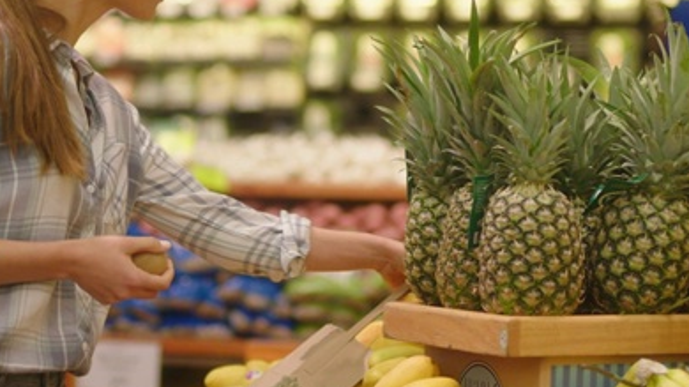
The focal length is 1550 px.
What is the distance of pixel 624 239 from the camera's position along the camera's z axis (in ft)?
9.47

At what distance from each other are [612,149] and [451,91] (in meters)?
0.33

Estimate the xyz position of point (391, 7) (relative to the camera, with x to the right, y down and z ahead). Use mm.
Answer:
(251, -996, 8329)

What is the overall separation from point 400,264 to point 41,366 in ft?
3.15

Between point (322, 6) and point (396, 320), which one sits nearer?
point (396, 320)

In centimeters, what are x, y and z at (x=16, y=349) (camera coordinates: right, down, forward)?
(-57, 27, 270)

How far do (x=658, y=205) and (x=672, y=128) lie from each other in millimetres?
155

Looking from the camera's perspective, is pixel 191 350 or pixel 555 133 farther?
pixel 191 350

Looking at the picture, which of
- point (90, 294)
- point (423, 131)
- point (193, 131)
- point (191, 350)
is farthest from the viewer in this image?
point (193, 131)

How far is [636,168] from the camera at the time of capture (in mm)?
2937

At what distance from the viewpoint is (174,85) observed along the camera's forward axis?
27.4 ft

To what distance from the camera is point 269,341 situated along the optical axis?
6605 mm

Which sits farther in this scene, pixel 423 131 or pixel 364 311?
pixel 364 311

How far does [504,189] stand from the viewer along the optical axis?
2.87m

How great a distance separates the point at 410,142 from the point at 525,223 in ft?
1.54

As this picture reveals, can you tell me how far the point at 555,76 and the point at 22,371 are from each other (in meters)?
1.16

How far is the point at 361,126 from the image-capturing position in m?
8.33

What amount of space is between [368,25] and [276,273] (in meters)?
5.19

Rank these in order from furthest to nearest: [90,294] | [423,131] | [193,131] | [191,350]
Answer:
[193,131] → [191,350] → [423,131] → [90,294]

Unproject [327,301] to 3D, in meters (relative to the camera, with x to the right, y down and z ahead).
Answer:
(-0.07, 0.46, 6.71)

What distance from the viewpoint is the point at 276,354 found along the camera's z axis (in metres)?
6.42

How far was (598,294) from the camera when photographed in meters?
2.98

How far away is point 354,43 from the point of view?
8.28 m
